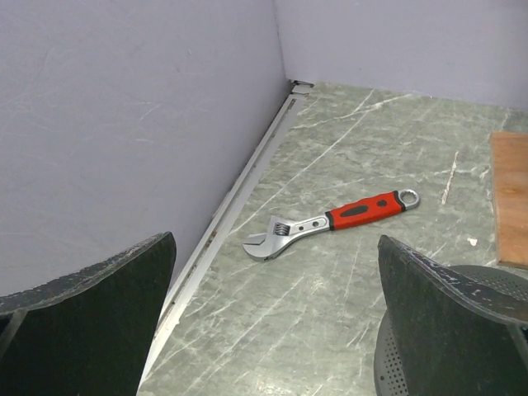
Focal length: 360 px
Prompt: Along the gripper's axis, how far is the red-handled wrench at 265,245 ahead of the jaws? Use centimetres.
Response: 18.1

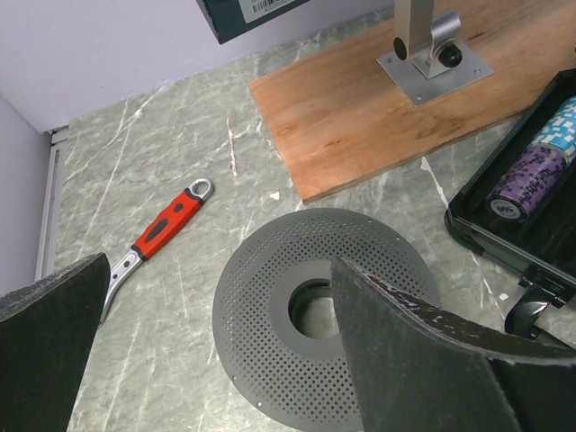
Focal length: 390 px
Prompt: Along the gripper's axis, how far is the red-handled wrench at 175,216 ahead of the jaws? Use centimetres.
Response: 23.6

